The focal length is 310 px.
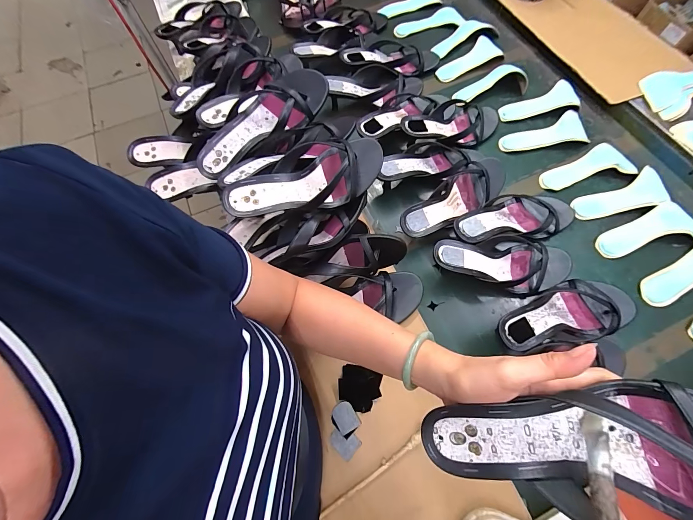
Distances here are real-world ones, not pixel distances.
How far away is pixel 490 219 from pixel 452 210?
2.58 inches

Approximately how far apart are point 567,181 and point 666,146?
0.23 metres

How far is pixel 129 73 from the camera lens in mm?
2032

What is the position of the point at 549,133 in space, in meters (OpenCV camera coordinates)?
(0.429, -0.267, 0.652)

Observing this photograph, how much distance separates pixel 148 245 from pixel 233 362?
0.10 metres

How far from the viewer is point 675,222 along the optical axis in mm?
546

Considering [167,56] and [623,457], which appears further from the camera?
[167,56]

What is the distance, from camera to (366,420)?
44.1 centimetres

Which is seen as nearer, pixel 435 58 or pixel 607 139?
pixel 607 139

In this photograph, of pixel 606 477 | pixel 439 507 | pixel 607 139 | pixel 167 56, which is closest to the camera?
pixel 606 477

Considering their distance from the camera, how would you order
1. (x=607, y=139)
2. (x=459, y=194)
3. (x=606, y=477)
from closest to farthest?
(x=606, y=477) < (x=459, y=194) < (x=607, y=139)

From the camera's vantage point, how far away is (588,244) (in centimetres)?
55.7

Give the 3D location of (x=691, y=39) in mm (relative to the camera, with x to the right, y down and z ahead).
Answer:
(1956, -1251, 1752)

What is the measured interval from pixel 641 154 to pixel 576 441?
0.70 m

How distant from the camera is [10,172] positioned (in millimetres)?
164

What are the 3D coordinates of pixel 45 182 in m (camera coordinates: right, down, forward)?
(-0.165, -0.043, 0.169)

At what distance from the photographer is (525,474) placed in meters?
0.23

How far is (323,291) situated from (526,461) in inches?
9.62

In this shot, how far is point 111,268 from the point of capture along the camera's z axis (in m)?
0.18

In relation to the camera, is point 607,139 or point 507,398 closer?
point 507,398

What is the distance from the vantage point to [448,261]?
0.50 meters

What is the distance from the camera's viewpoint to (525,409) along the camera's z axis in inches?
9.45

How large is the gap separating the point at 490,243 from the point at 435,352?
0.31 m
